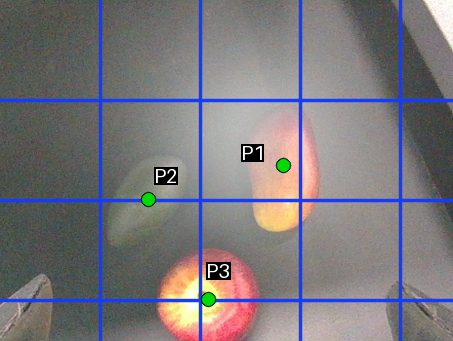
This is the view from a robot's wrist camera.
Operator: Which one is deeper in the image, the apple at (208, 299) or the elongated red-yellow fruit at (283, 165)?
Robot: elongated red-yellow fruit
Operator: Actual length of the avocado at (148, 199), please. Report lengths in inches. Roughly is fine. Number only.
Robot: 4
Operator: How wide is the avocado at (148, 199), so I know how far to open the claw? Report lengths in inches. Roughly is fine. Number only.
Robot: 2
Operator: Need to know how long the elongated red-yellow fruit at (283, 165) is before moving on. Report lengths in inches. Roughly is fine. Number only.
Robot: 4
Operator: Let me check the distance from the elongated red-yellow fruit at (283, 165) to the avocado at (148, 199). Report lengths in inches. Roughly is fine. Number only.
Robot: 5
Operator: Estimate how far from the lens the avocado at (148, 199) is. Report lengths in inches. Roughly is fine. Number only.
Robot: 14
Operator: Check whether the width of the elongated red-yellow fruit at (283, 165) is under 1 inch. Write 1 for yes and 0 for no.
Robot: 0
